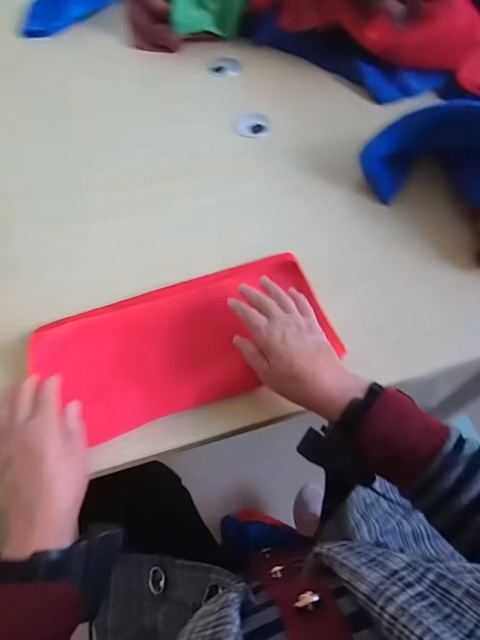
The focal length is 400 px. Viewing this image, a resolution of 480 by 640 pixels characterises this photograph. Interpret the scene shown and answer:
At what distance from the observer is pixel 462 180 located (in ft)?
1.79

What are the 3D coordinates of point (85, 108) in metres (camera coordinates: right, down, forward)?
(-0.301, -0.412, 0.777)

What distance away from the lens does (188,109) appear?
0.79 m

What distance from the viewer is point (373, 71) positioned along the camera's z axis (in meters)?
0.81

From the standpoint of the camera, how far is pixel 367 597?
0.664 feet

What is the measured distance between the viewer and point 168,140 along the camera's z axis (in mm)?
786

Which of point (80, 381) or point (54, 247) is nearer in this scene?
point (80, 381)

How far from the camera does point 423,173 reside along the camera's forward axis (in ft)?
1.89

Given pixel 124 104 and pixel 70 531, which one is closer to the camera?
pixel 70 531

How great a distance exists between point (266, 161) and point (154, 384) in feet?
1.62

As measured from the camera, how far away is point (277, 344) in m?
0.39

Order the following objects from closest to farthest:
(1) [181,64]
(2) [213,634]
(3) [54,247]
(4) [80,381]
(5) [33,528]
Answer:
(2) [213,634], (5) [33,528], (4) [80,381], (3) [54,247], (1) [181,64]

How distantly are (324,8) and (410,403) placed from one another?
810mm

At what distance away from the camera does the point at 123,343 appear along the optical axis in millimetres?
453

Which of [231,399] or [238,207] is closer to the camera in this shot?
[231,399]

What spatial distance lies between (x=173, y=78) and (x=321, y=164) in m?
0.39

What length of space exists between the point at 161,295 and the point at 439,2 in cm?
73.9

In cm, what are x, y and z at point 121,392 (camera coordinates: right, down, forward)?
(-12.7, 7.8, 42.8)

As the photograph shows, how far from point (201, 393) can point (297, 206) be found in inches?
16.37

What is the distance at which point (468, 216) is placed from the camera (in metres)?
0.55

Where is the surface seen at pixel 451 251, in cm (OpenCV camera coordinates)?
(30.4, -9.8, 57.4)

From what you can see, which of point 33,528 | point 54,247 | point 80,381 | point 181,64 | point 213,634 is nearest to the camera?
point 213,634

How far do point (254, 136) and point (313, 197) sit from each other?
162 millimetres
